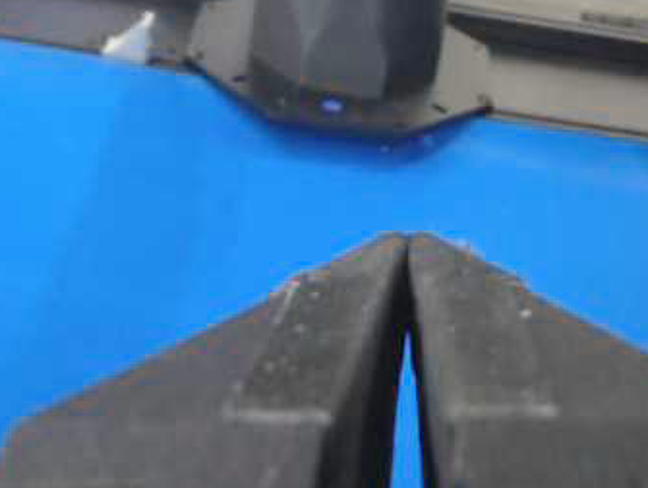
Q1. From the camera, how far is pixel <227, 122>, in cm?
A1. 76.9 centimeters

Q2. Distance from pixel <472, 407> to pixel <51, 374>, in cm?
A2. 48.6 centimeters

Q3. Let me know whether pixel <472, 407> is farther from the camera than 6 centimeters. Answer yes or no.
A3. Yes

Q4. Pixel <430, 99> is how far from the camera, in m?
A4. 0.797 meters

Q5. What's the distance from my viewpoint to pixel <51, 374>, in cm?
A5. 56.2 centimeters

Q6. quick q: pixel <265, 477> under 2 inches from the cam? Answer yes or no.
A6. No

